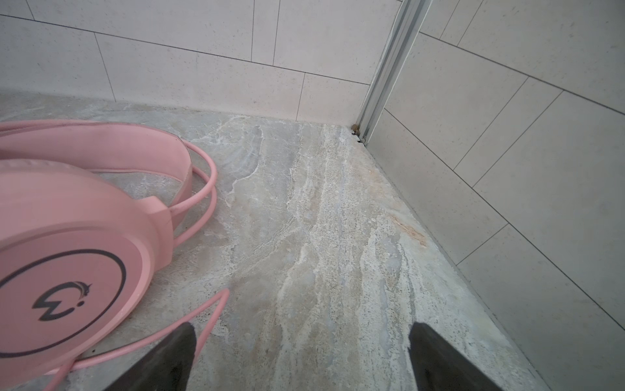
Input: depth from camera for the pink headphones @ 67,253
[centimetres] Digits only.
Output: 9.9
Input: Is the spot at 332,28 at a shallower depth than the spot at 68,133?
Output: Nope.
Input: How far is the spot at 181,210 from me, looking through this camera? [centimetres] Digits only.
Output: 15.7
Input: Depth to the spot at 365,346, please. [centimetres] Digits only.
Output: 17.5
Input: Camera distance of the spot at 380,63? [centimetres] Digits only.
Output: 42.3
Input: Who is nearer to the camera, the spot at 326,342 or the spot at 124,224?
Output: spot at 124,224
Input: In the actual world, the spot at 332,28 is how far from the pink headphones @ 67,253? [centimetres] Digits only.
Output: 43.8
